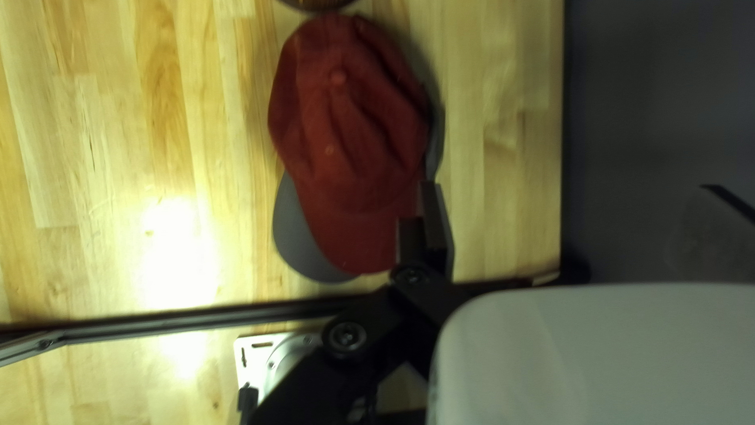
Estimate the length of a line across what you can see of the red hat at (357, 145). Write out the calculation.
True span ≈ 16.3 cm
Edges: (270, 133), (423, 154)
Apparent span = sqrt((423 - 270)^2 + (154 - 133)^2) = 154 px
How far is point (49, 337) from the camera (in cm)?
49.3
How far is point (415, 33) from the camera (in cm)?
52.2
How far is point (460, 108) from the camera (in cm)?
54.5
